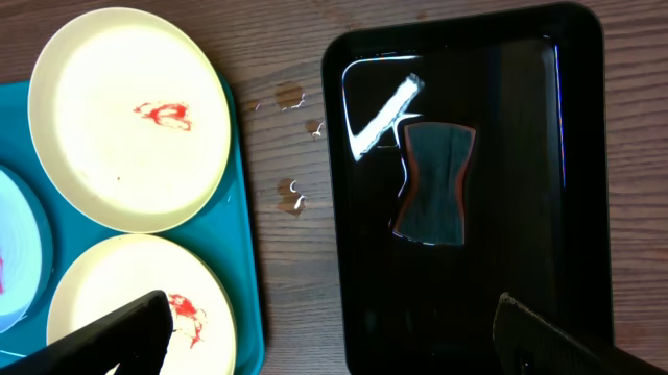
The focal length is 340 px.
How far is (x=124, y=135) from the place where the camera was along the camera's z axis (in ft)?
0.994

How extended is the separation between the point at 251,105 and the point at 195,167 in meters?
0.072

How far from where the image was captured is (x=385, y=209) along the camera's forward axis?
0.281m

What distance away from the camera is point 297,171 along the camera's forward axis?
11.58 inches

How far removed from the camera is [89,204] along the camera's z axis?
1.004ft

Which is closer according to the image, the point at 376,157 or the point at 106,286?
the point at 376,157

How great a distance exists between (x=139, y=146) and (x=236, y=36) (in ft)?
0.428

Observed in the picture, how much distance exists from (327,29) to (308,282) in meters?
0.218

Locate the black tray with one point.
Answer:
(585, 125)

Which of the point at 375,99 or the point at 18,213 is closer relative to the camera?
the point at 375,99

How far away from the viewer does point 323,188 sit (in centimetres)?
29.2

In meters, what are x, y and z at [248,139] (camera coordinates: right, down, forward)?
(-0.072, -0.041, 0.298)

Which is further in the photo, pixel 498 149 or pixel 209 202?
pixel 209 202

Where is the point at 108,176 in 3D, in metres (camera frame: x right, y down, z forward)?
(-0.206, -0.009, 0.311)

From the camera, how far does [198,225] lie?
30.8cm

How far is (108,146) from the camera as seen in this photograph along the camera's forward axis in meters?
0.307

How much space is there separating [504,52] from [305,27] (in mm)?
160

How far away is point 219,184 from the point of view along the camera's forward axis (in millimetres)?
299
